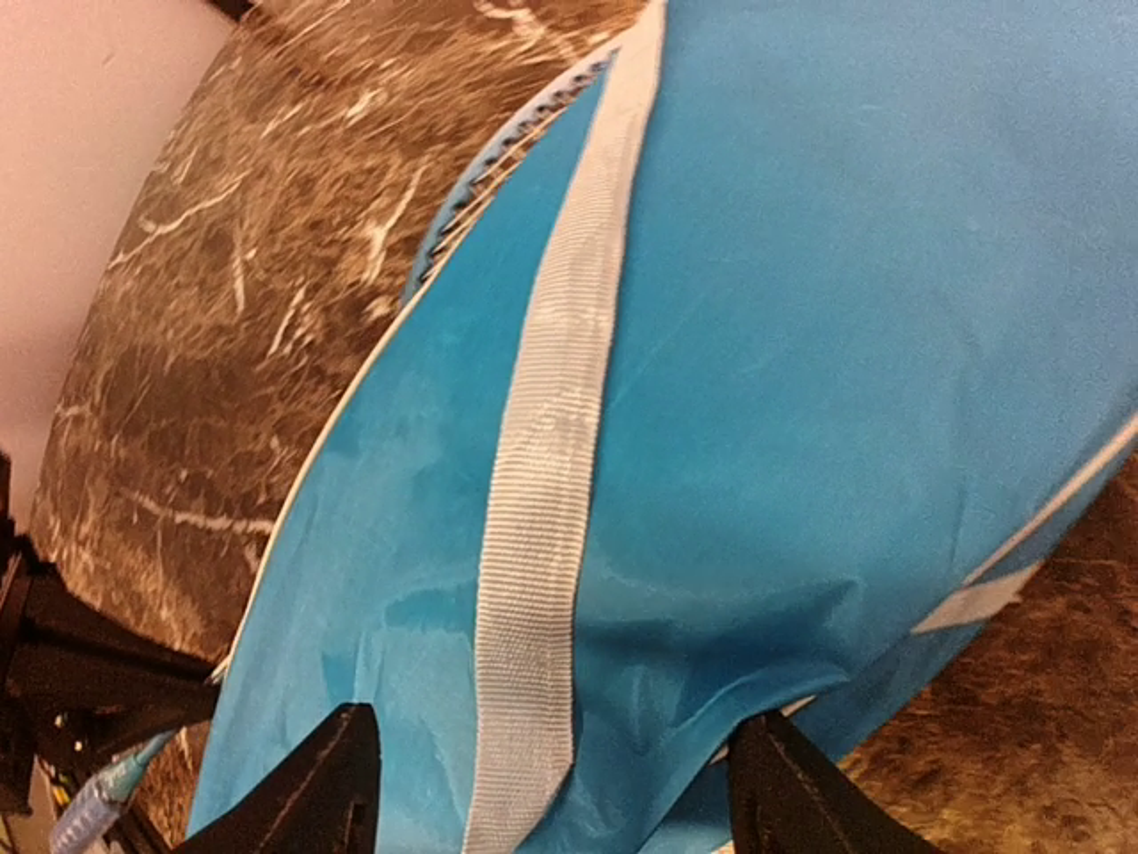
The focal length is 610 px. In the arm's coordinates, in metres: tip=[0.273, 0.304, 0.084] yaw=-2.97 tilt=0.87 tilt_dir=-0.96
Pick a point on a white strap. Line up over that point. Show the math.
White strap: at (552, 422)
Going straight down, the gripper lands at: (661, 696)
Error right in the image ≈ -0.028 m
Error up in the image ≈ 0.077 m
Image right, in the arm's axes = (cos(yaw), sin(yaw)) = (cos(-2.97), sin(-2.97)) = (-0.985, -0.171)
Image up, in the arm's axes = (-sin(yaw), cos(yaw)) = (0.171, -0.985)
Move = error right × image right + error up × image up = -0.028 × (-0.985, -0.171) + 0.077 × (0.171, -0.985) = (0.041, -0.071) m
New position = tip + move = (0.273, 0.304) + (0.041, -0.071) = (0.314, 0.233) m
Length of the move = √(0.041² + (-0.071)²) = 0.082 m
Lined up to begin with (within 0.02 m)? 0.082 ≥ 0.02, so no
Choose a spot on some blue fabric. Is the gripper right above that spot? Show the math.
Blue fabric: at (875, 351)
Going straight down, the gripper lands at: (661, 696)
Error right in the image ≈ 0.064 m
Error up in the image ≈ 0.083 m
Image right, in the arm's axes = (cos(yaw), sin(yaw)) = (cos(-2.97), sin(-2.97)) = (-0.985, -0.171)
Image up, in the arm's axes = (-sin(yaw), cos(yaw)) = (0.171, -0.985)
Move = error right × image right + error up × image up = 0.064 × (-0.985, -0.171) + 0.083 × (0.171, -0.985) = (-0.049, -0.093) m
New position = tip + move = (0.273, 0.304) + (-0.049, -0.093) = (0.224, 0.211) m
Length of the move = √((-0.049)² + (-0.093)²) = 0.105 m
Lined up (within 0.02 m)? 0.105 ≥ 0.02, so no
